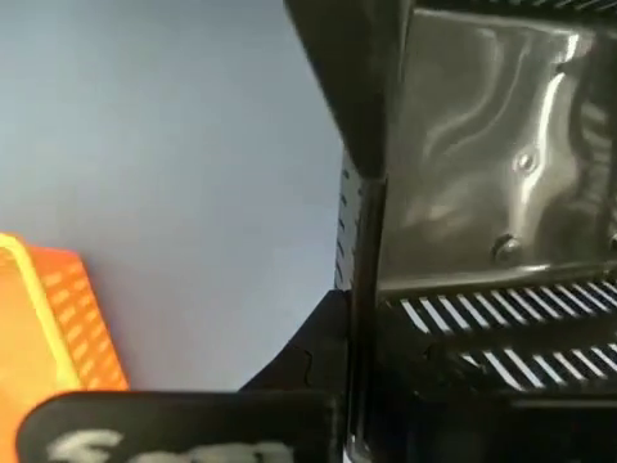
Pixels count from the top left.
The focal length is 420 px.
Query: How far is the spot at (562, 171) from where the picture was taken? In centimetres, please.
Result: 16.2 centimetres
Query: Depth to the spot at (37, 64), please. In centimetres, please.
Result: 18.5 centimetres
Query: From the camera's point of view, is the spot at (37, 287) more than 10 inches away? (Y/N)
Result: N
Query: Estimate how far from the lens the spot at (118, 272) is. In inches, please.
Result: 7.8 inches
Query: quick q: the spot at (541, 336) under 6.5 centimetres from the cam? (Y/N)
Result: N
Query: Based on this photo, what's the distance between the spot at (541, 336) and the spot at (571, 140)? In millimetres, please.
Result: 76 millimetres
